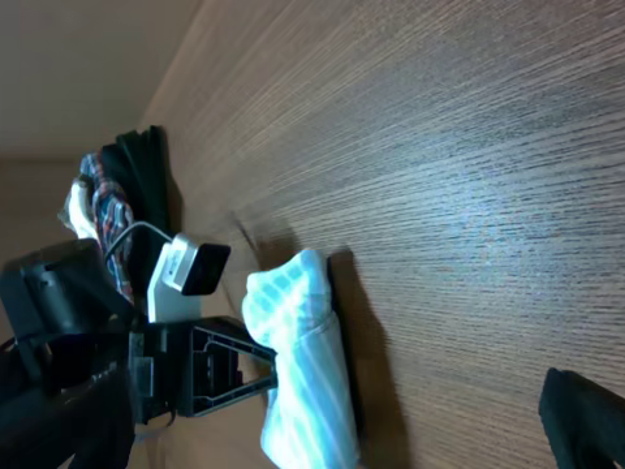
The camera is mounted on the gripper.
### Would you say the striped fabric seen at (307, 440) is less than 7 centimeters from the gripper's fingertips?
Nope.

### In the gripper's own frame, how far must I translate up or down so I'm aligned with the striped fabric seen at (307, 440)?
Down: 13.3 centimeters.

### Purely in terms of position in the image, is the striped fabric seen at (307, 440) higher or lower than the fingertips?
Lower.

